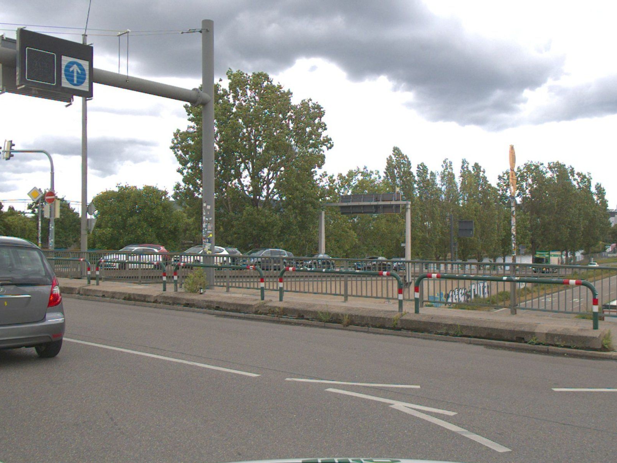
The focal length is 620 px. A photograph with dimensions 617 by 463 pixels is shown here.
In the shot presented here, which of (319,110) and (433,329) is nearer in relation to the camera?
(433,329)

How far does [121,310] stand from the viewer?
1484 cm

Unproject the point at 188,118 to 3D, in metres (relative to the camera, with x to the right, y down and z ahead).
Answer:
(-13.02, -11.66, 67.66)

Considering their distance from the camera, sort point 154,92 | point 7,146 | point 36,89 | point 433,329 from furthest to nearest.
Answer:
point 7,146 > point 154,92 > point 36,89 > point 433,329

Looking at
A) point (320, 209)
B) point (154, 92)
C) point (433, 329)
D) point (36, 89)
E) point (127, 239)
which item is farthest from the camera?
point (320, 209)

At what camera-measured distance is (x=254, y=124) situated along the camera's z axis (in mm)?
62221

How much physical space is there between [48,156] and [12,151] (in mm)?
4074

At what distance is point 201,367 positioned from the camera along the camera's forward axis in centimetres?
786

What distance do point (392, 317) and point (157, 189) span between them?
146ft

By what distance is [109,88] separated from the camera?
16.4 meters

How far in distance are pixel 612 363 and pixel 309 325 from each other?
18.2 ft

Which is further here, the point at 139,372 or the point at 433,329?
the point at 433,329

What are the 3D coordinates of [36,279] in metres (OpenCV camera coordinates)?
(-3.22, 0.54, 7.43)

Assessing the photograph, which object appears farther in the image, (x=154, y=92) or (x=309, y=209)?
(x=309, y=209)

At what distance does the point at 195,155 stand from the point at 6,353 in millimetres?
55979

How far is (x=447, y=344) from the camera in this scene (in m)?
9.84

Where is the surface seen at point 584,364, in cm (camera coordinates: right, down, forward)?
(362, 166, 811)

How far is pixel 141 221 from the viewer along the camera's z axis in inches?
2030

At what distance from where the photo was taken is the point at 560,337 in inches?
362

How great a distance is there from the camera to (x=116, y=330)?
451 inches

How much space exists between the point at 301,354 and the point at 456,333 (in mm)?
2869

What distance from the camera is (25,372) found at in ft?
24.7

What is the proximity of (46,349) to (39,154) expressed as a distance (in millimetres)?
27130
